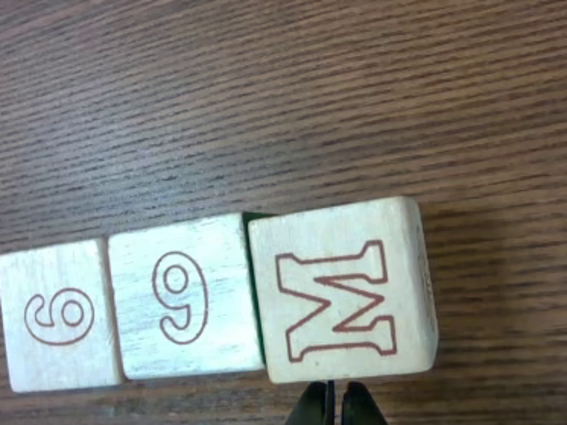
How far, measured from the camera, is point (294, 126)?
122mm

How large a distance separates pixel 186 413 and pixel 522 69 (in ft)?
0.383

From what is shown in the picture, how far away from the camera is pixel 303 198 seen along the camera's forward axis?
12.0 centimetres

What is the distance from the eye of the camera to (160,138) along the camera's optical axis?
0.135 metres

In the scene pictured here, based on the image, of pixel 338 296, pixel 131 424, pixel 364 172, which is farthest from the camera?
pixel 131 424

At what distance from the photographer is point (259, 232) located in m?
0.092

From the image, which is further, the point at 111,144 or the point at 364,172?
the point at 111,144

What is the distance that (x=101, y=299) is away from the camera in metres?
0.104

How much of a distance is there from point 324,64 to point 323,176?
0.089 feet

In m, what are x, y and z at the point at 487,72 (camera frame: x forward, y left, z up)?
(0.106, -0.045, 0.031)

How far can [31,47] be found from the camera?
0.152 meters

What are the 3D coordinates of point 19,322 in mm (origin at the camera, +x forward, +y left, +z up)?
(111, 56, -24)

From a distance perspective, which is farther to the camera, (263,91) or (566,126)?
(263,91)

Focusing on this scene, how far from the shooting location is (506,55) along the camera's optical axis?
0.341ft

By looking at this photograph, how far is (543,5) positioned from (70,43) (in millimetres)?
124

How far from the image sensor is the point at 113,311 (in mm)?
104

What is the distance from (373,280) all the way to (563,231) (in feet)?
0.152

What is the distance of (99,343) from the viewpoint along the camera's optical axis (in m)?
0.103

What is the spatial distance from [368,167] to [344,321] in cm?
4.2

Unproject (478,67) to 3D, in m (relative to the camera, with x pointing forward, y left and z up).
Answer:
(0.106, -0.043, 0.032)

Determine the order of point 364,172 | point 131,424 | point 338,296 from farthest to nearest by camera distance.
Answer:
point 131,424, point 364,172, point 338,296

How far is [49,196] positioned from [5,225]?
18mm

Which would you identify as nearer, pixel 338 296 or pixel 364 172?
pixel 338 296
